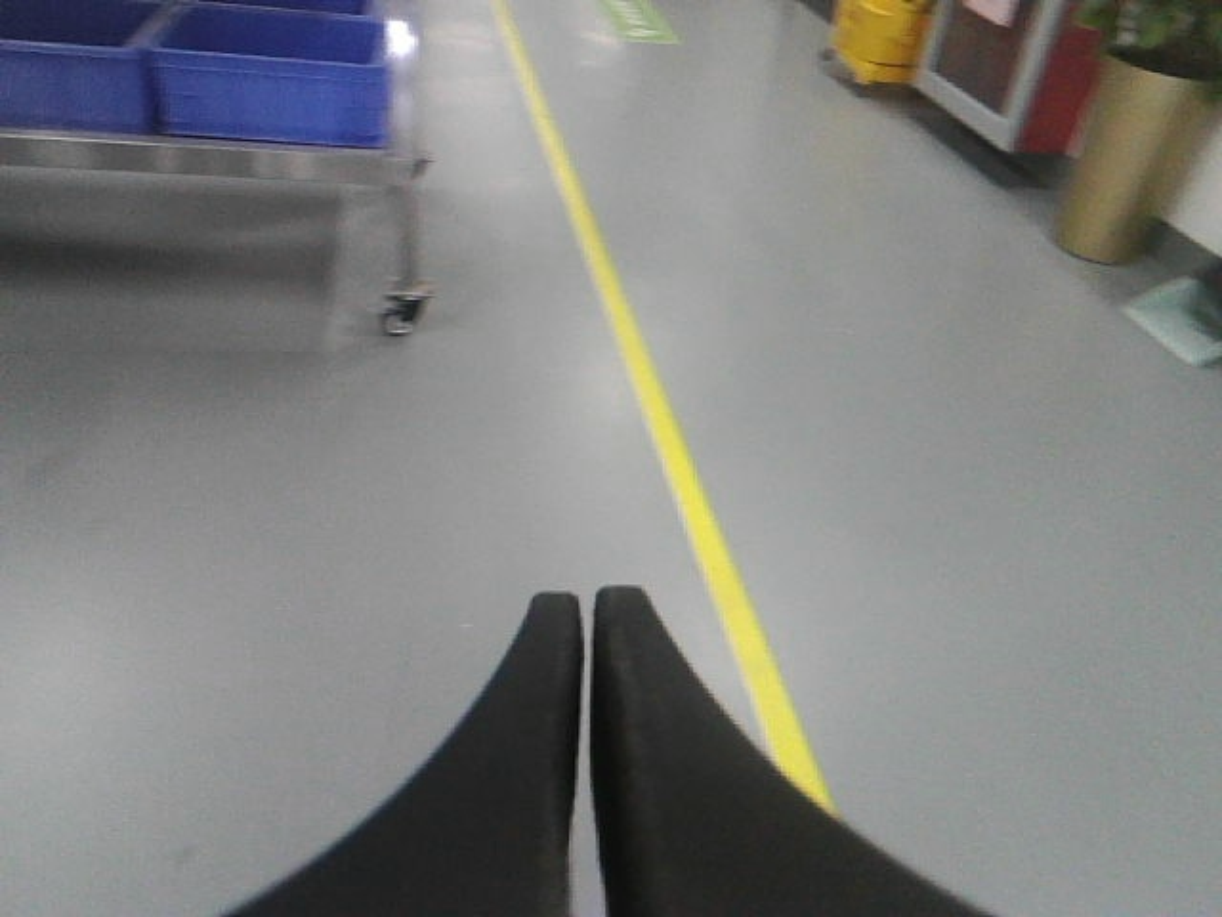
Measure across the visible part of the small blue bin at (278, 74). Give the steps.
Actual size: about 42.1 cm
Edges: (154, 66), (388, 82)
Size in pixels = sqrt((388 - 154)^2 + (82 - 66)^2) = 235 px
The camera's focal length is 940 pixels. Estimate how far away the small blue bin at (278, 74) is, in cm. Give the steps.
Distance from the camera = focal length * actual size / size in pixels = 940 * 42.1 / 235 = 168.4 cm
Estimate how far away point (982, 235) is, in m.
2.796
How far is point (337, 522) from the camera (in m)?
1.544
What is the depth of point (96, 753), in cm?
117.4
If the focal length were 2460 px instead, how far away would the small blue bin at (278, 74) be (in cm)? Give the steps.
Distance from the camera = focal length * actual size / size in pixels = 2460 * 42.1 / 235 = 440.7 cm
